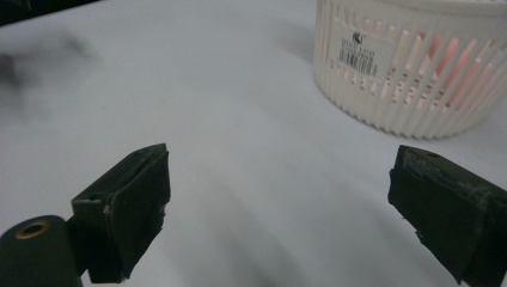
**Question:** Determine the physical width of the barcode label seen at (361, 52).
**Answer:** 2.7 cm

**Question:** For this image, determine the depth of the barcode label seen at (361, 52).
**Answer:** 17.3 cm

